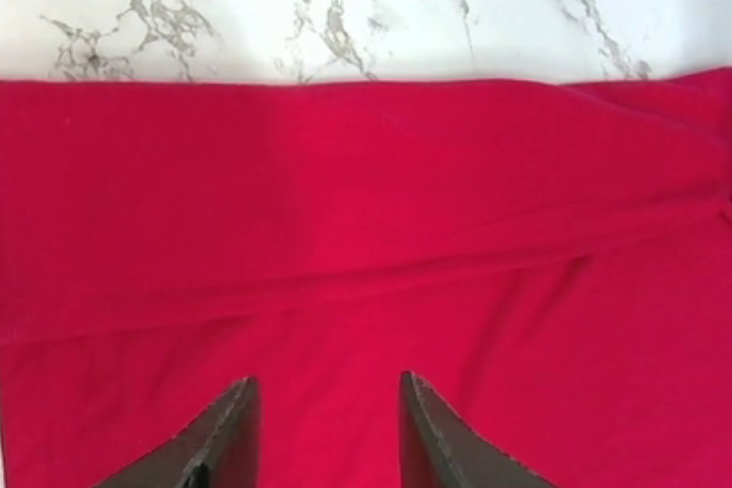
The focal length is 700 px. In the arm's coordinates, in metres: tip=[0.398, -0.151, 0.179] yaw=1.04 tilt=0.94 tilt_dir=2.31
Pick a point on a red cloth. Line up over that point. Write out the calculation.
Red cloth: at (558, 250)
Going straight down, the gripper lands at: (187, 349)
Offset right in the picture ≈ 0.198 m
Offset up in the picture ≈ 0.048 m
Picture right, in the arm's axes = (cos(yaw), sin(yaw)) = (cos(1.04), sin(1.04)) = (0.506, 0.862)
Picture up, in the arm's axes = (-sin(yaw), cos(yaw)) = (-0.862, 0.506)
Move = offset right × picture right + offset up × picture up = 0.198 × (0.506, 0.862) + 0.048 × (-0.862, 0.506) = (0.059, 0.195) m
Target = tip + move = (0.398, -0.151) + (0.059, 0.195) = (0.457, 0.044) m
Distance to move = √(0.059² + 0.195²) = 0.204 m
Lined up already (within 0.02 m)? 0.204 ≥ 0.02, so no
